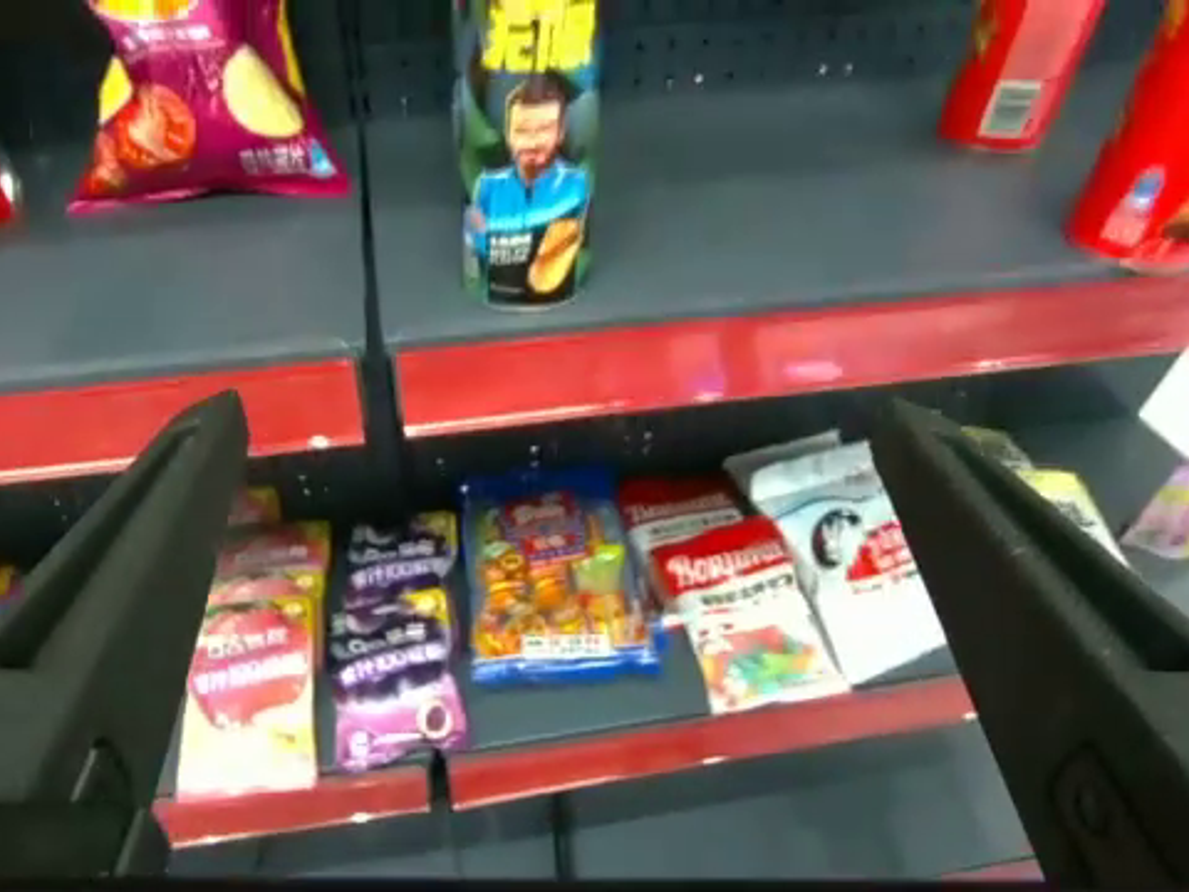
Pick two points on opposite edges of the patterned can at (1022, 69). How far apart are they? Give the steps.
Actual size ≈ 6.0 cm
Edges: (972, 53), (1066, 84)
Size in the image = sqrt((1066 - 972)^2 + (84 - 53)^2) = 99 px
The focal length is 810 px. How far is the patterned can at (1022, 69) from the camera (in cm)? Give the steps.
Distance = focal length * actual size / size in the image = 810 * 6.0 / 99 = 49.1 cm
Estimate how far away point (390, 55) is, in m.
0.566
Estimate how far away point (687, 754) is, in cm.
70.0
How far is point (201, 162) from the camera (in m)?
0.479
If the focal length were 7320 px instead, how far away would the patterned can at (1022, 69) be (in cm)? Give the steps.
Distance = focal length * actual size / size in the image = 7320 * 6.0 / 99 = 443.6 cm
